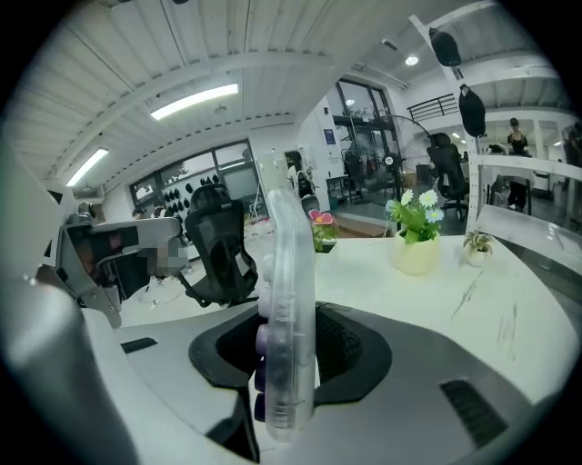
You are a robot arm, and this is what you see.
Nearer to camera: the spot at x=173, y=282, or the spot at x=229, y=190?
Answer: spot at x=173, y=282
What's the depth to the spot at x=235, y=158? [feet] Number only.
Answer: 9.8
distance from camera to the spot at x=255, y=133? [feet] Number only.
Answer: 9.0
